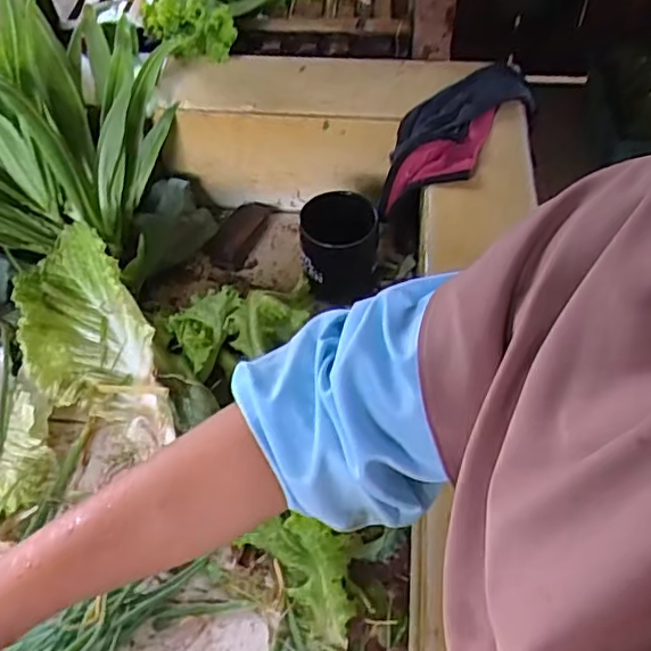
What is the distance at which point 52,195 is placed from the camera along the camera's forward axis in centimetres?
70.2

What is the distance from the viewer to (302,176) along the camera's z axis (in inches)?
30.12

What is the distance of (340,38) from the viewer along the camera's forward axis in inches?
29.34

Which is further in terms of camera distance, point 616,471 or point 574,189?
point 574,189

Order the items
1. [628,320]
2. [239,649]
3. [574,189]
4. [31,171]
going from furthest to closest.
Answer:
[31,171] → [239,649] → [574,189] → [628,320]

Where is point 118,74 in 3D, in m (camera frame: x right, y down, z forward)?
(-0.211, -0.256, 0.685)

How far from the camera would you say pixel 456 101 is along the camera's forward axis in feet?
2.198

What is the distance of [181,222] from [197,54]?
18.1 cm

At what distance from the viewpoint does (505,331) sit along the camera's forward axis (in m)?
0.294

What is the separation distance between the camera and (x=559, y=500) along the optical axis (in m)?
0.231

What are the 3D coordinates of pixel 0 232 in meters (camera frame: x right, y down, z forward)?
(-0.329, -0.094, 0.680)

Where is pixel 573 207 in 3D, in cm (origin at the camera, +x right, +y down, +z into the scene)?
(10.5, -5.0, 28.4)

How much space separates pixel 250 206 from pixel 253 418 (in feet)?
1.529

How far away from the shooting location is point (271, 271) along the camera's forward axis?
0.755 metres

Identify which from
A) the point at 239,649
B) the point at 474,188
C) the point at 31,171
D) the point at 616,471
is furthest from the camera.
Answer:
the point at 31,171

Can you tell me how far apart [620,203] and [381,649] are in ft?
1.290

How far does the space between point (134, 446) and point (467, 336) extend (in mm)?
411

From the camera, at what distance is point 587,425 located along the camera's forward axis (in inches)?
9.60

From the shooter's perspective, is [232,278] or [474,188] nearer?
[474,188]

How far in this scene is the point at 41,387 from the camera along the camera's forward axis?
63.0cm

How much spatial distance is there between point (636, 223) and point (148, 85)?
0.582 m

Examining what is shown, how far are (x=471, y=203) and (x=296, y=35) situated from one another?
0.981ft

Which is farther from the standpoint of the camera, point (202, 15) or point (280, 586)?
point (202, 15)
